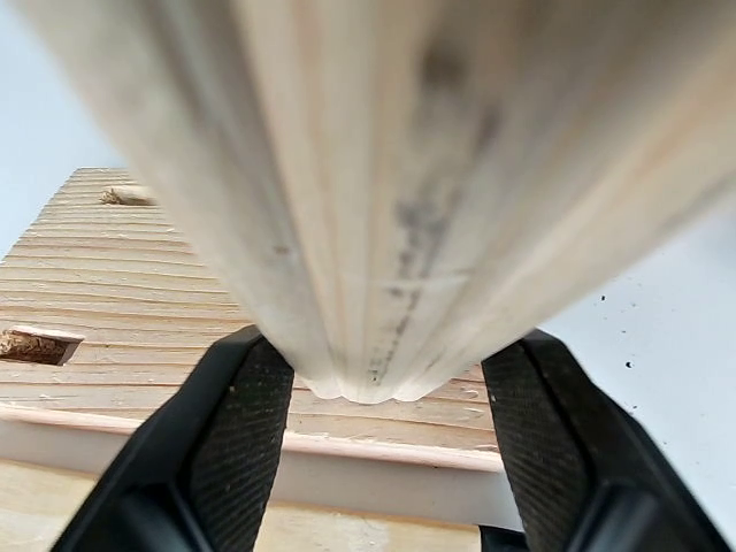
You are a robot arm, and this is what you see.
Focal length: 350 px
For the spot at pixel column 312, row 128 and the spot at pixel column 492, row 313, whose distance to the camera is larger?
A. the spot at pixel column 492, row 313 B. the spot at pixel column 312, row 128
A

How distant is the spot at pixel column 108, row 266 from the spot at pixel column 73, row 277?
1.4 cm

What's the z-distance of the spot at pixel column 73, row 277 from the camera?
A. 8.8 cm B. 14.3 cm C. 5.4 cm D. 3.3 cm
B

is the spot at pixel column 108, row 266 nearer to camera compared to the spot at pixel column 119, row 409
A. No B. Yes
A

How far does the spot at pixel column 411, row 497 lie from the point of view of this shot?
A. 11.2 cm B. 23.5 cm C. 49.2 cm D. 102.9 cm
A

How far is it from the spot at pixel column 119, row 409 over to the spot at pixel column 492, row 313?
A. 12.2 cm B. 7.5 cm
A

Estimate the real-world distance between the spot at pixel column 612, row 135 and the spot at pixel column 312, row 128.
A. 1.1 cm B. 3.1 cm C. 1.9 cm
B

